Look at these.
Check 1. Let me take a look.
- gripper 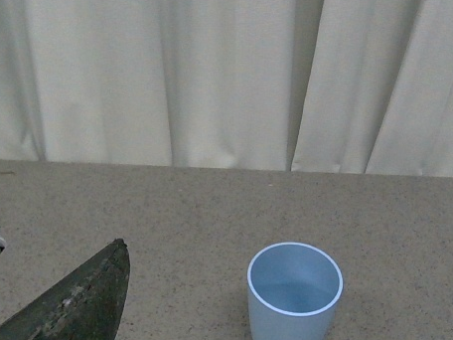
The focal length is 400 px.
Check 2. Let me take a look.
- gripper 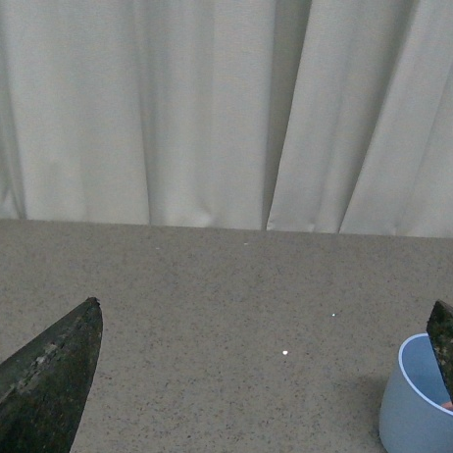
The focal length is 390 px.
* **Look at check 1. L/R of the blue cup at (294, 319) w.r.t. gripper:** Right.
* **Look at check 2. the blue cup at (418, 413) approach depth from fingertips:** 11.6 cm.
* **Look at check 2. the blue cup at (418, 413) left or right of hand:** Right.
